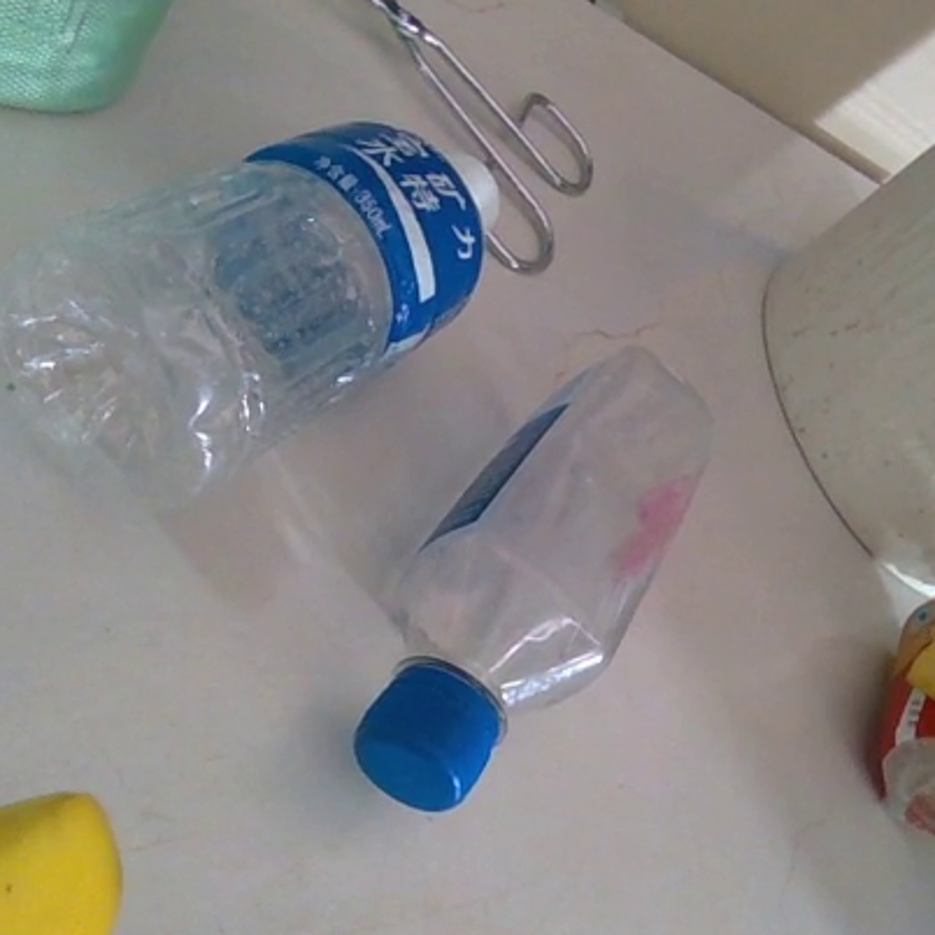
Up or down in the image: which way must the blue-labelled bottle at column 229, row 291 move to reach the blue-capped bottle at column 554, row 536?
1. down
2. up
1
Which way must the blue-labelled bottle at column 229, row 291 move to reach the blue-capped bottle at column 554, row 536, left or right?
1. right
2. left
1
